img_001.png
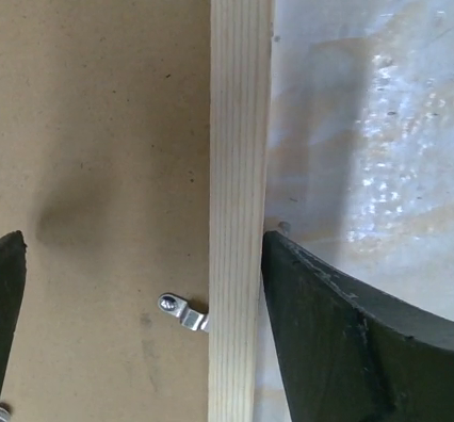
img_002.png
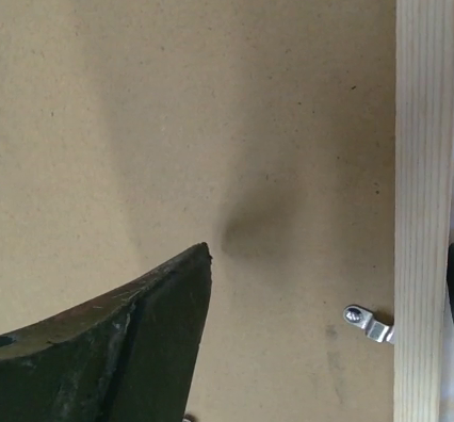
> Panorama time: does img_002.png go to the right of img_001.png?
no
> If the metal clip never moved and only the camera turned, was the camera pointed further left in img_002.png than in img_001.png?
yes
